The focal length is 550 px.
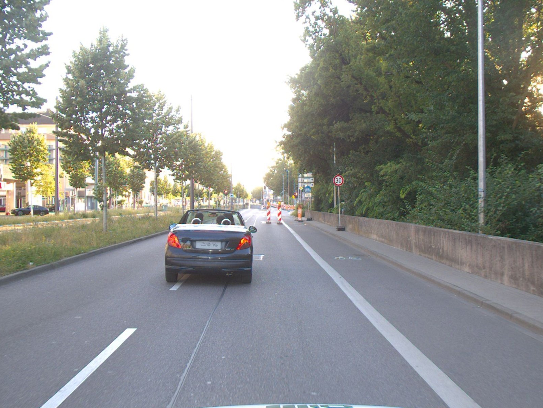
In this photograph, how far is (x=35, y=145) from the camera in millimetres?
40403

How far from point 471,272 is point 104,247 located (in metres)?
10.3

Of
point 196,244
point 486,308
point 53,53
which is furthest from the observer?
point 53,53

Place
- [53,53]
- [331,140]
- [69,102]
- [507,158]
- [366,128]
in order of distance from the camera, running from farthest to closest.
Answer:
[331,140] > [366,128] > [69,102] > [507,158] > [53,53]

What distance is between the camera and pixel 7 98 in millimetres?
11466

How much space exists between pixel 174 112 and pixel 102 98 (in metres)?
11.5

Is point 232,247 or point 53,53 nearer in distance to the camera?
point 232,247

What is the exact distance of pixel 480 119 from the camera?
587 inches

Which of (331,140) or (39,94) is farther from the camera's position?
(331,140)

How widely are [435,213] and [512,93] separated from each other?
392 centimetres

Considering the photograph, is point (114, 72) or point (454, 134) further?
point (114, 72)

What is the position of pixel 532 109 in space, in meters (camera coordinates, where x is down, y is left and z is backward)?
(-2.53, -7.35, -15.30)

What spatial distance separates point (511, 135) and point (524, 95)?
103 centimetres

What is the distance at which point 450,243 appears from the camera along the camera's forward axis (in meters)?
13.0

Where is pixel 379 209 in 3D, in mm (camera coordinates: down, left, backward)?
(228, -4893, -24615)

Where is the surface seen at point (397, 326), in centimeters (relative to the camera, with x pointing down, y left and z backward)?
(149, -161, -697)

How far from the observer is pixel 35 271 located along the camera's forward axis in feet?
36.5

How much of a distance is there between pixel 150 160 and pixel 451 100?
1916cm

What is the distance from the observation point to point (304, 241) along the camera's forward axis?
73.8 ft

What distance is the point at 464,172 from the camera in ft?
54.3

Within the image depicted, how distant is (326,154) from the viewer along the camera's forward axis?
138ft

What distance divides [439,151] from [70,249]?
1133 cm

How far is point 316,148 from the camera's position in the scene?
4225cm
